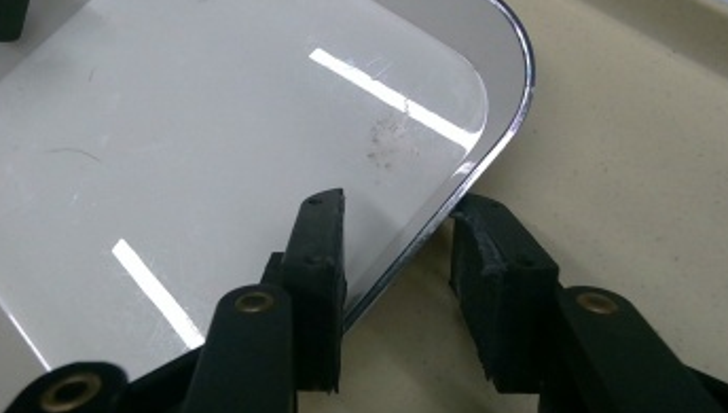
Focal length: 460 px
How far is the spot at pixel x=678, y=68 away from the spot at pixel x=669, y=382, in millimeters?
The distance is about 97 mm.
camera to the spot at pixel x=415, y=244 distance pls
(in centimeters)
9.0 cm.
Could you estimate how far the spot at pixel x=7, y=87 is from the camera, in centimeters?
Depth: 14.0 cm.
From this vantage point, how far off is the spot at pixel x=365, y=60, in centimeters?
Roughly 11.5 cm.
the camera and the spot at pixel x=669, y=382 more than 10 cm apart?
no
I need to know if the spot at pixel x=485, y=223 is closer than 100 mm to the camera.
yes
